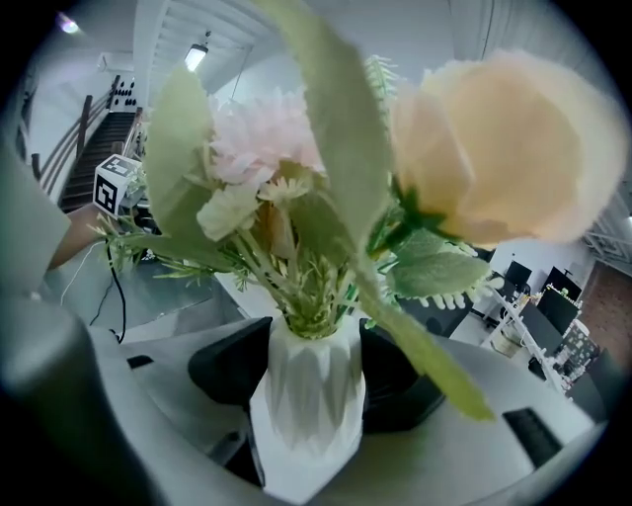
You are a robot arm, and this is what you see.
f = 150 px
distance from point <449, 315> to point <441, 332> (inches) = 4
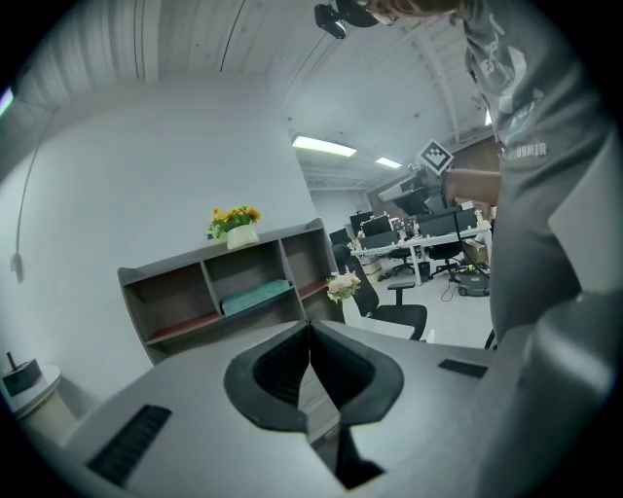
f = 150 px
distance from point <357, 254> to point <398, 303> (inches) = 74
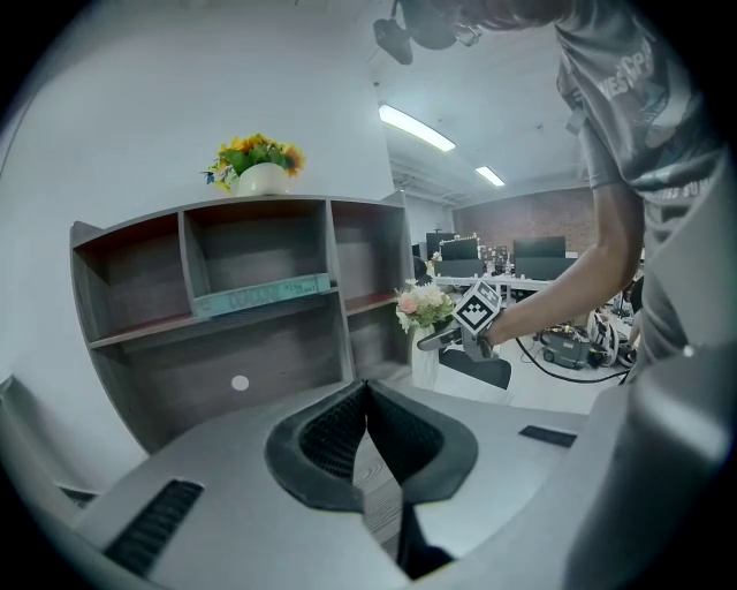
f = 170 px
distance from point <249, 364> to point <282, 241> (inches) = 14
